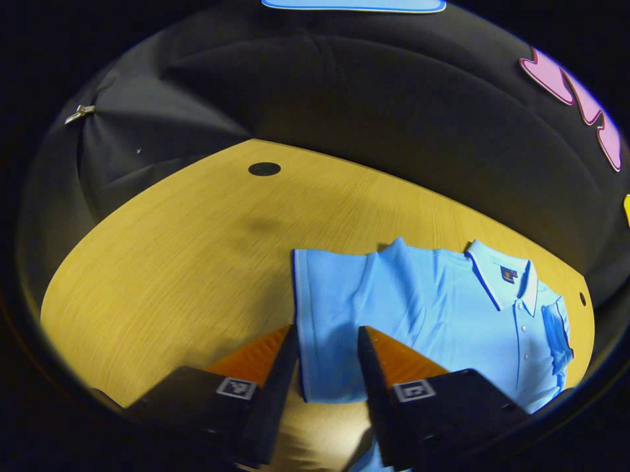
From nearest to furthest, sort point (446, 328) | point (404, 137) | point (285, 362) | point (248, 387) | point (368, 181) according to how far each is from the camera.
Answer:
point (248, 387) → point (285, 362) → point (446, 328) → point (404, 137) → point (368, 181)

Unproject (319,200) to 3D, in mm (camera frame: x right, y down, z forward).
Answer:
(5, -51, 272)

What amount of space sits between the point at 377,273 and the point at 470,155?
268 mm

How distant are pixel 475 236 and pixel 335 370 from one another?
307mm

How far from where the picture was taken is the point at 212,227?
0.21m

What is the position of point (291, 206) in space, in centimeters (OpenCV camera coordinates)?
(-2.9, -4.0, 25.4)

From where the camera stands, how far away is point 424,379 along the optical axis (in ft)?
0.20

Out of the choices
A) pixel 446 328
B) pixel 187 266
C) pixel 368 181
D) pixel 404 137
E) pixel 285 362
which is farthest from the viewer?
pixel 368 181

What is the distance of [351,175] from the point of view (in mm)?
349

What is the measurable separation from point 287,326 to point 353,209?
0.611 feet

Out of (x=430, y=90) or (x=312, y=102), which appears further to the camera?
(x=312, y=102)

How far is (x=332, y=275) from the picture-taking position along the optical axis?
7.18 inches

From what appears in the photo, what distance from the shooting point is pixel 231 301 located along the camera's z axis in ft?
0.49

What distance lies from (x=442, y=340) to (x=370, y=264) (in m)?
0.11

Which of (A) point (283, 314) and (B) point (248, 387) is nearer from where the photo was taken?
(B) point (248, 387)

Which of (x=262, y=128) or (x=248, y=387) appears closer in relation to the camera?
(x=248, y=387)

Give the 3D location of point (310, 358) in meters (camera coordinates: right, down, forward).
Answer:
(-0.006, 0.095, 0.123)

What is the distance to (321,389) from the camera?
0.11 meters

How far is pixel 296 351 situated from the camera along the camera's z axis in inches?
4.60

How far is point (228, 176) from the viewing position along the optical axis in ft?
0.97

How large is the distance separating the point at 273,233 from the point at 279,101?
27.7 centimetres

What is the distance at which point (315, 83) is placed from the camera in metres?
0.24

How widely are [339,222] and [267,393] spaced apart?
0.21 m
